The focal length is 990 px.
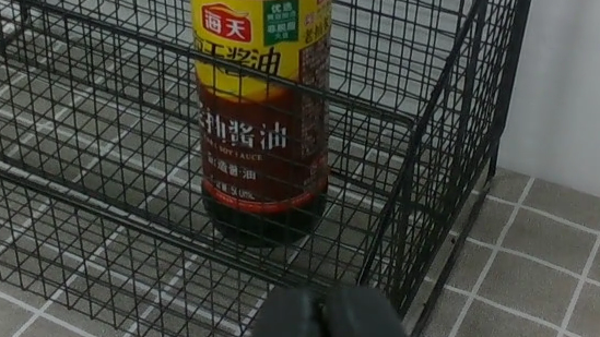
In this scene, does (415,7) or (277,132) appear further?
(415,7)

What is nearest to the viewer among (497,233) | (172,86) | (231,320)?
(231,320)

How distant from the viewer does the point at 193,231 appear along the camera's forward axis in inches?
22.25

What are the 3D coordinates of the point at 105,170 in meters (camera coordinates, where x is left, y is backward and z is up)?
(0.120, -0.613, -0.001)

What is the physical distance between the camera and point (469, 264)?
561mm

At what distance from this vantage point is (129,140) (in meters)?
0.64

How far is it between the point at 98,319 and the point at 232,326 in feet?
0.23

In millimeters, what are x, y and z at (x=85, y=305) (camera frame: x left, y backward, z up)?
(113, -530, -73)

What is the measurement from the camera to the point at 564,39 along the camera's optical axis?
554mm

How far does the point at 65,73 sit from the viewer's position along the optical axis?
0.69 meters

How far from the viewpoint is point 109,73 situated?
681 mm

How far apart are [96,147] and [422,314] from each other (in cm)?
23.0

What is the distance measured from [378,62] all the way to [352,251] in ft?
0.41

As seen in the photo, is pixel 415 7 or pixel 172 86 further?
pixel 172 86

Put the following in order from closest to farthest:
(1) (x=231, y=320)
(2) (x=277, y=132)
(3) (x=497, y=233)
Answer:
(2) (x=277, y=132), (1) (x=231, y=320), (3) (x=497, y=233)

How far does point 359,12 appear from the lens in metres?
0.59

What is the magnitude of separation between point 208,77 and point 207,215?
10.0 centimetres

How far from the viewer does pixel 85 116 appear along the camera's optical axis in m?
0.66

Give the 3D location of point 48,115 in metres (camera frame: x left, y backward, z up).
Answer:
(0.167, -0.658, 0.036)

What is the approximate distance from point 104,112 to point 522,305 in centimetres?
29.9

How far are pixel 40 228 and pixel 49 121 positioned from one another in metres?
0.10

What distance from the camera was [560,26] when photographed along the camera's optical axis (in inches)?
21.66
